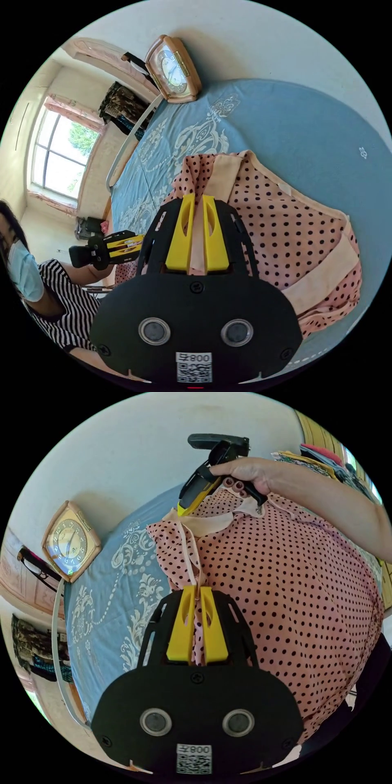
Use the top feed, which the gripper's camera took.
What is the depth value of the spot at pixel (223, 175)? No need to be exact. 21 cm
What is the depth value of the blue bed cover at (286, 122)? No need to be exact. 16 cm
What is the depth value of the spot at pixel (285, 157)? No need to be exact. 15 cm
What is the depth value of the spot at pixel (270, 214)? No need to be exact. 16 cm
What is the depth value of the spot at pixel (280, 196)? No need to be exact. 15 cm
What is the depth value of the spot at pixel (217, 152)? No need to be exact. 26 cm
